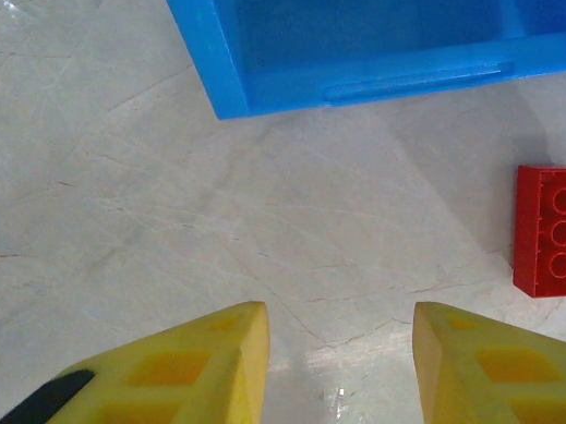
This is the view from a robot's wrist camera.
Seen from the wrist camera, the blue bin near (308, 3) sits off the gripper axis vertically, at five centimetres up.
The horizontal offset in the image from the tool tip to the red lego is eleven centimetres right.
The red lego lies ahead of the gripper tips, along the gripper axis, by eleven centimetres.
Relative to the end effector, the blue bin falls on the left.
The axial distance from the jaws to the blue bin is fifteen centimetres.
